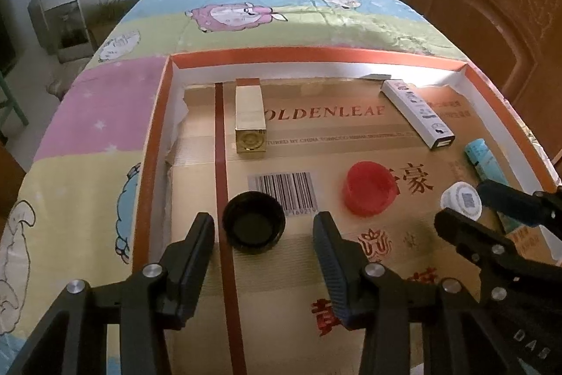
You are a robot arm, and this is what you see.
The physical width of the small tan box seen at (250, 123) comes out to 0.017m.
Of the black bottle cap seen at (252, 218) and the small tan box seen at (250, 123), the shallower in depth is the black bottle cap.
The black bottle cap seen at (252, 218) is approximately 0.029m in width.
